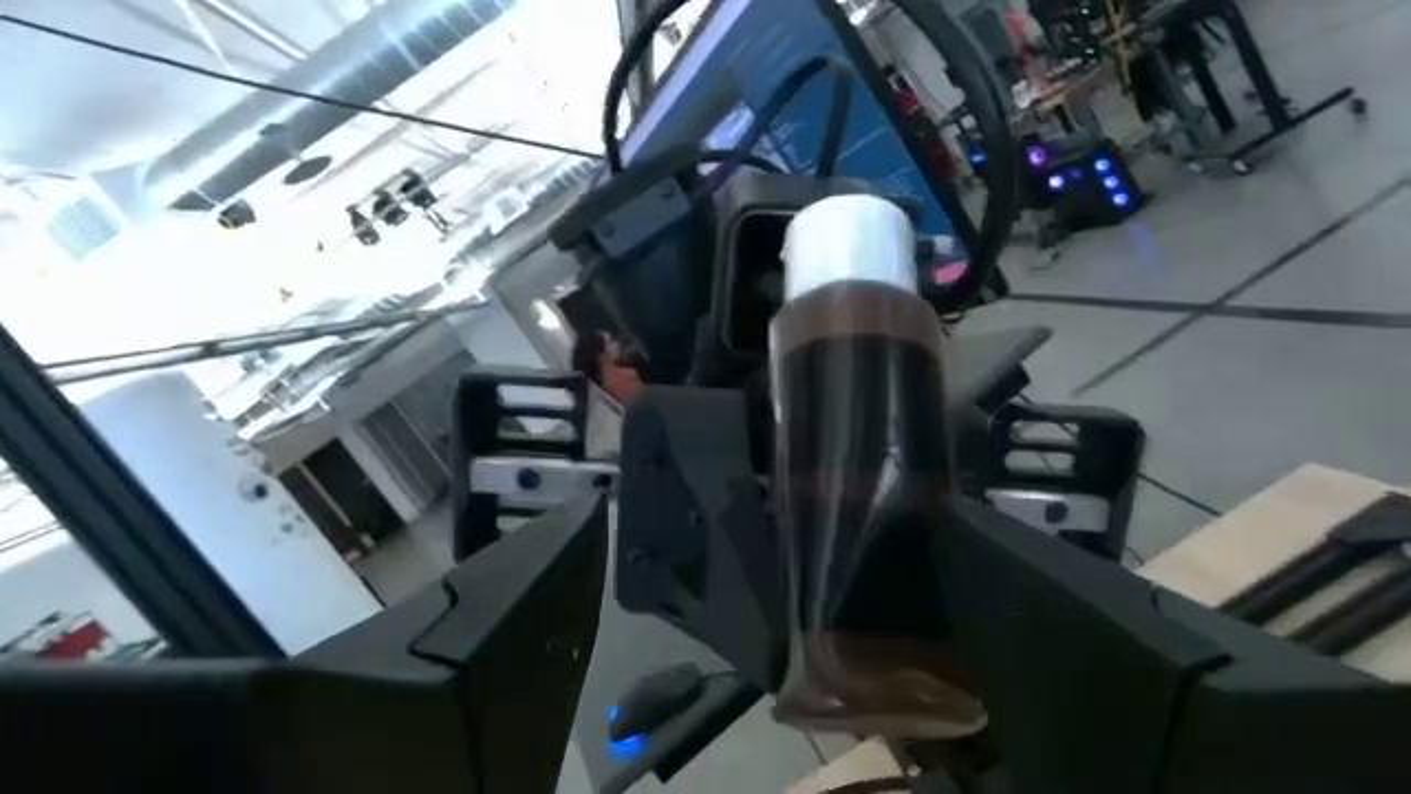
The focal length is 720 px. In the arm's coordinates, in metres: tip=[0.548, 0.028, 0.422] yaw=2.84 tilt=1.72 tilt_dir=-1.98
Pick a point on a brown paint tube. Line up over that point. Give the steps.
Brown paint tube: pixel (856, 475)
Spot straight below the gripper: (797, 555)
Gap right in the image ≈ 0.015 m
Gap up in the image ≈ 0.000 m
Image right, in the arm's axes = (cos(yaw), sin(yaw)) = (cos(2.84), sin(2.84)) = (-0.955, 0.297)
Image up, in the arm's axes = (-sin(yaw), cos(yaw)) = (-0.297, -0.955)
Move = gap right × image right + gap up × image up = 0.015 × (-0.955, 0.297) + 0.000 × (-0.297, -0.955) = (-0.014, 0.004) m
Goal = tip + move = (0.548, 0.028) + (-0.014, 0.004) = (0.534, 0.032) m
Distance to move = √((-0.014)² + 0.004²) = 0.015 m
Lined up before moving (within 0.02 m)? 0.015 < 0.02, so yes
